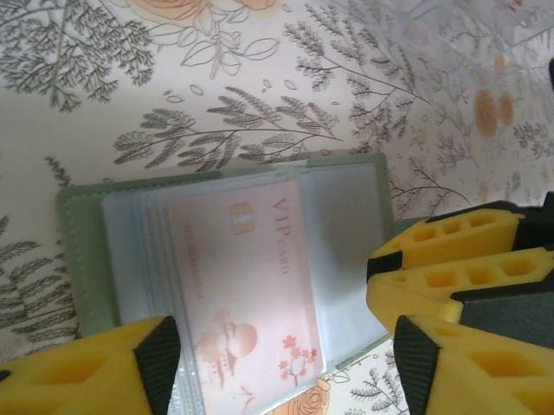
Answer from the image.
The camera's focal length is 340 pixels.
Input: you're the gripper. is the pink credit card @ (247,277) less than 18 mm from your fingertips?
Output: no
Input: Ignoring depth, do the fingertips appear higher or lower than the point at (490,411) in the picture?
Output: The fingertips are higher in the picture.
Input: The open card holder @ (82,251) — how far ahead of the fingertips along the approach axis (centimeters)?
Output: About 2 cm, forward only.
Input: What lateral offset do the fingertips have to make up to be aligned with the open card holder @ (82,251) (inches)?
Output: Best guess: 3 in to the left.
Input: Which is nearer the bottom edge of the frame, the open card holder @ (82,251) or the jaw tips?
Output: The jaw tips are nearer the bottom of the frame than the open card holder @ (82,251).
